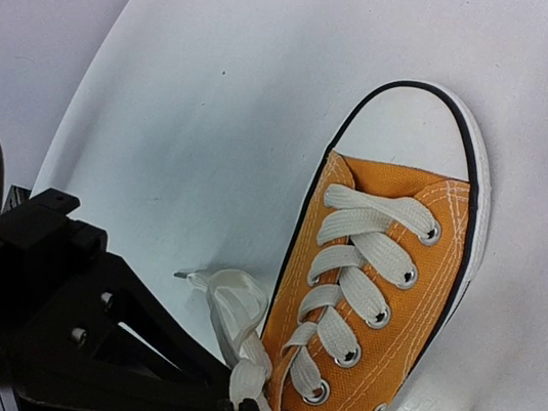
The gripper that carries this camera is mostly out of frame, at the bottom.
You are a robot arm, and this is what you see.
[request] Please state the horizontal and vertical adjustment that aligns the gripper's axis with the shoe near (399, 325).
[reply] Right by 5.3 centimetres, then up by 1.1 centimetres.
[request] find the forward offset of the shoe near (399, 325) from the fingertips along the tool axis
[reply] Roughly 2.3 centimetres.
